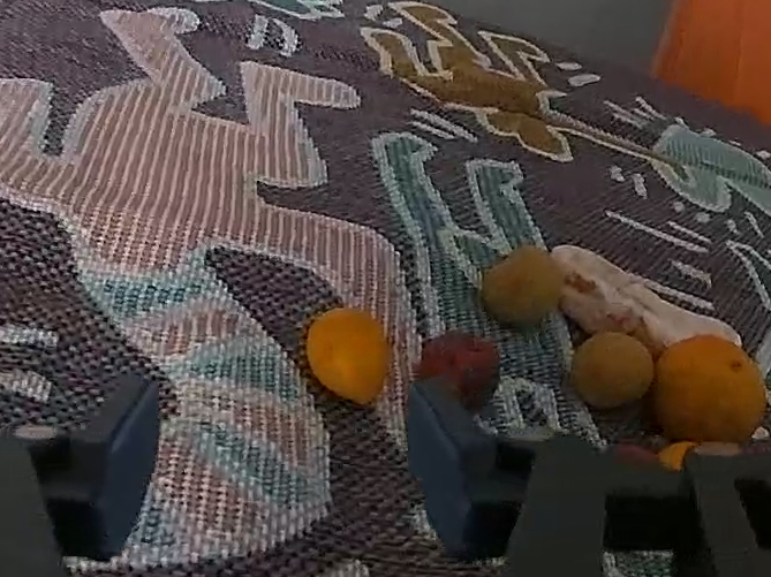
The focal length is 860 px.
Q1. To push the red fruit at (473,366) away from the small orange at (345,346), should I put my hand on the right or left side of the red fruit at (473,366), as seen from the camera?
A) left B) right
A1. A

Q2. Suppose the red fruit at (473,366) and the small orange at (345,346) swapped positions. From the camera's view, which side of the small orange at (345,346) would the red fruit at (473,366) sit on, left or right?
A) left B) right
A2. A

